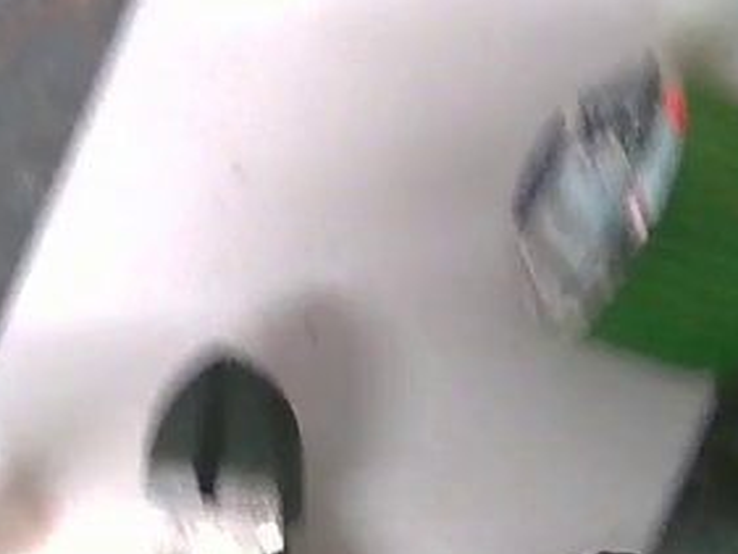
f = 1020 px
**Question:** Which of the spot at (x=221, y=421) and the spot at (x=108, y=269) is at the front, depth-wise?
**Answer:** the spot at (x=221, y=421)

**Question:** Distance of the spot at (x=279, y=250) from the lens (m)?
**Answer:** around 0.182 meters

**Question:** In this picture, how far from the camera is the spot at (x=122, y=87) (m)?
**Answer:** around 0.191 meters

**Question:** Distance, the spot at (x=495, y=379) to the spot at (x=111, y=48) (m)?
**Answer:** around 0.105 meters

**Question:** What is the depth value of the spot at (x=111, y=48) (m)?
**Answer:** around 0.210 meters

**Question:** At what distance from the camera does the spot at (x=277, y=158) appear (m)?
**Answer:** around 0.183 meters

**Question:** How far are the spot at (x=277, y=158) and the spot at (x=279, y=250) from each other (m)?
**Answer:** around 0.017 meters

